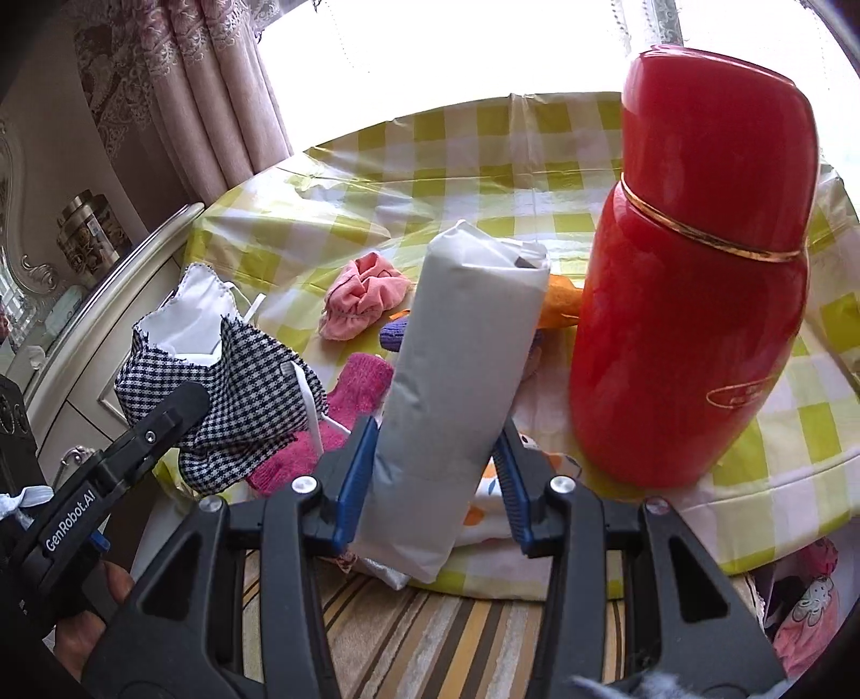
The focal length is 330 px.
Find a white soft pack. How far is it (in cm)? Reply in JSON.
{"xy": [457, 371], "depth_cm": 9.5}
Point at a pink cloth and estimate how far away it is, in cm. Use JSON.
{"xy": [363, 301], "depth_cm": 31.9}
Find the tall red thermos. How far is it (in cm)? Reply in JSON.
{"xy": [694, 269], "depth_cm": 8.5}
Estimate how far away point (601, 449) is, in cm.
17.5
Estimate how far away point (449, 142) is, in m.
0.492
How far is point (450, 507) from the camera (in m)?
0.103
